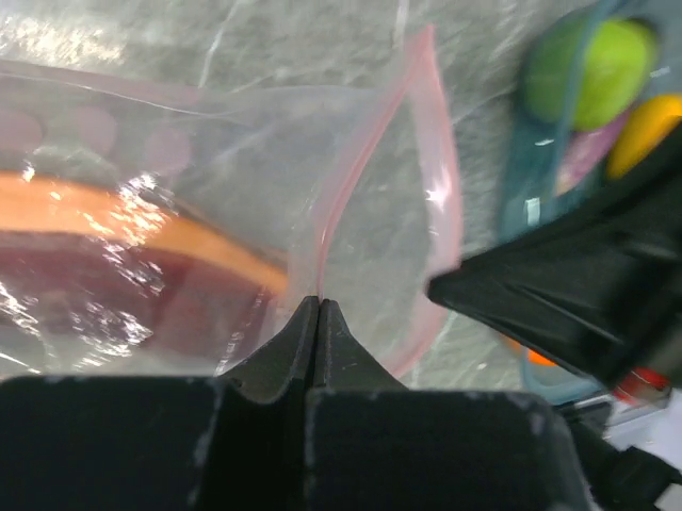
Operator: Tell me how far into the scene the spot at <522, 313> sits, measured from the camera. Answer in a sentence.
Robot: Relative to the camera, the spot at <522, 313> sits at a depth of 18.1 cm.
Operator: Tell me how far into the scene the spot at <68, 101> sits, measured from the camera. Answer in a sentence.
Robot: Relative to the camera, the spot at <68, 101> sits at a depth of 22.0 cm.
Operator: Tell me how far into the scene the pale pink zipper strip at <359, 162> sits, measured from the camera. Answer in a sentence.
Robot: Relative to the camera, the pale pink zipper strip at <359, 162> sits at a depth of 30.7 cm.
Operator: Tell me how far into the scene the spot at <274, 113> sits, measured from the camera. Answer in a sentence.
Robot: Relative to the camera, the spot at <274, 113> sits at a depth of 26.9 cm.
Operator: Tell me how far into the scene the spot at <358, 76> sits, measured from the camera. Answer in a sentence.
Robot: Relative to the camera, the spot at <358, 76> sits at a depth of 28.5 cm.
Operator: Tell me how far into the scene the spot at <31, 363> sits, measured from the camera. Answer in a sentence.
Robot: Relative to the camera, the spot at <31, 363> sits at a depth of 25.5 cm.
